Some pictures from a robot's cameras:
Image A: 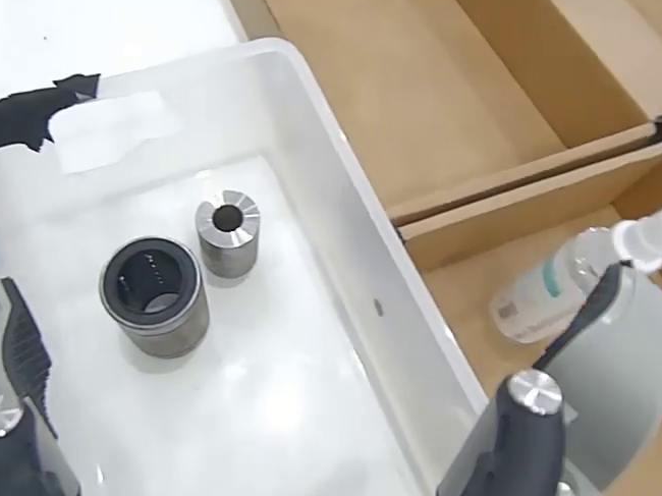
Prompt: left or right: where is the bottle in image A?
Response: Right.

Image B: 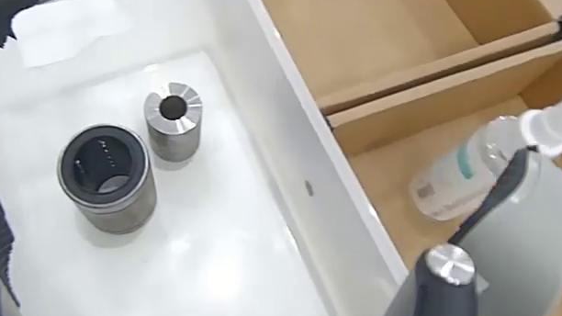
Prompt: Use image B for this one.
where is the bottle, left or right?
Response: Right.

